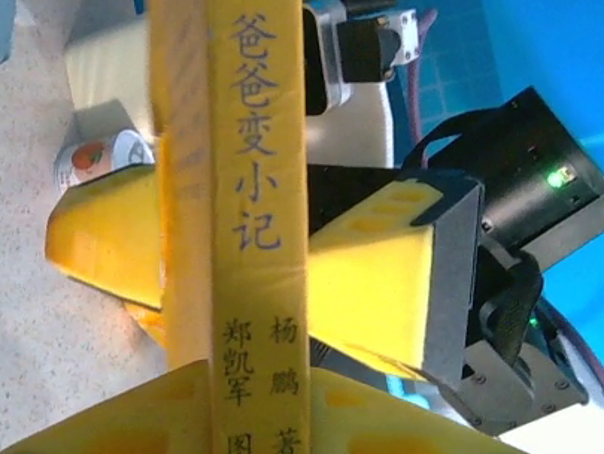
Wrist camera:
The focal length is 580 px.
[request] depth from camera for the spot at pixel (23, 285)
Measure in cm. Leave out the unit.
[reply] 43.7
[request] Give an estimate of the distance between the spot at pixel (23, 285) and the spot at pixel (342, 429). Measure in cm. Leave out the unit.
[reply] 42.8
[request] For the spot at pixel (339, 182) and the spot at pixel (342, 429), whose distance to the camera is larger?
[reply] spot at pixel (339, 182)
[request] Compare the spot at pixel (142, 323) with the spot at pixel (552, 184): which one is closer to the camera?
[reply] spot at pixel (552, 184)
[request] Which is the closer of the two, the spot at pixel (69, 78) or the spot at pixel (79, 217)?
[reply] spot at pixel (79, 217)
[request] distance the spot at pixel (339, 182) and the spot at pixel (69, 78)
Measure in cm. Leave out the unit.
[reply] 42.7
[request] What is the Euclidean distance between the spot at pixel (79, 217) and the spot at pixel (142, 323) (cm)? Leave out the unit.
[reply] 40.9
